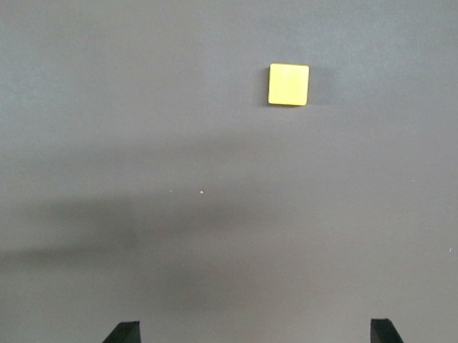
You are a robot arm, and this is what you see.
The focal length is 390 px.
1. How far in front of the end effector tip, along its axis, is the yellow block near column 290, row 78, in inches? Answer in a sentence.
Along the tool axis, the yellow block near column 290, row 78 sits beyond the tool tip by 14.1 inches.
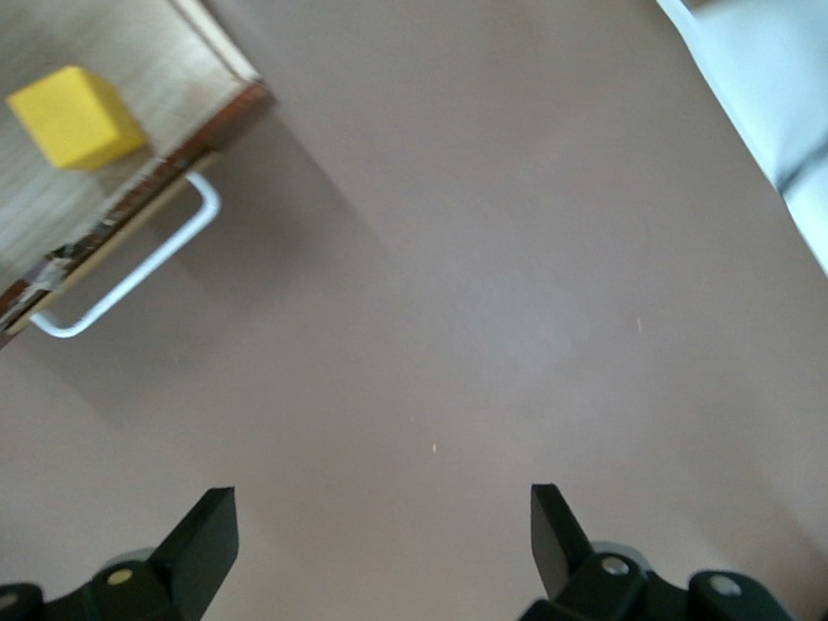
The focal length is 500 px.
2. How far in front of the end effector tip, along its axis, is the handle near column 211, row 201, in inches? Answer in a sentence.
Along the tool axis, the handle near column 211, row 201 sits beyond the tool tip by 9.0 inches.
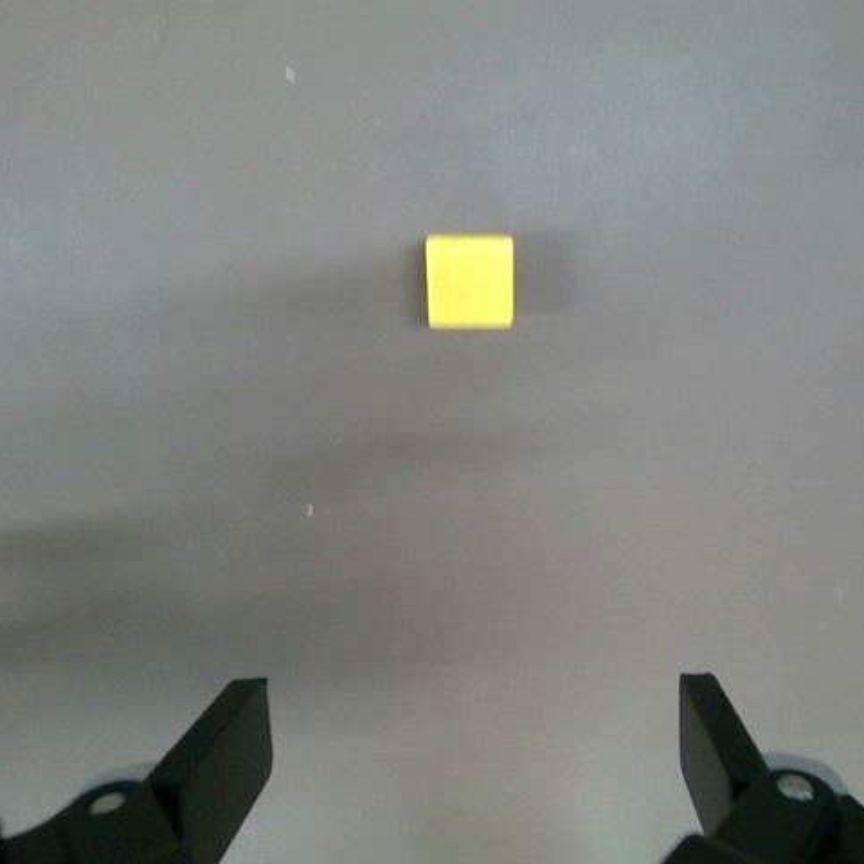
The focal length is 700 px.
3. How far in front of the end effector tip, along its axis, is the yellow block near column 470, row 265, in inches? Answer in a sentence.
Along the tool axis, the yellow block near column 470, row 265 sits beyond the tool tip by 9.8 inches.
